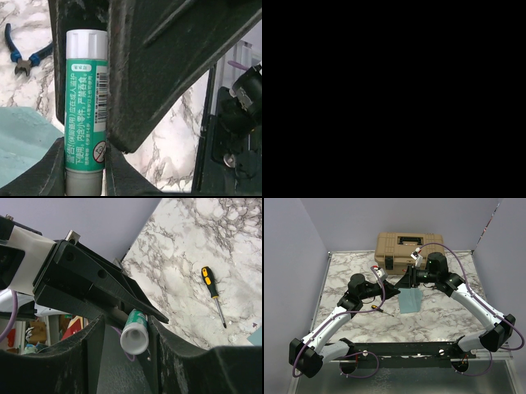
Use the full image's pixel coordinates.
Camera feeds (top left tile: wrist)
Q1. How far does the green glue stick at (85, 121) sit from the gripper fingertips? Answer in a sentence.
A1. The green glue stick at (85, 121) lies roughly 3.9 cm from the fingertips.

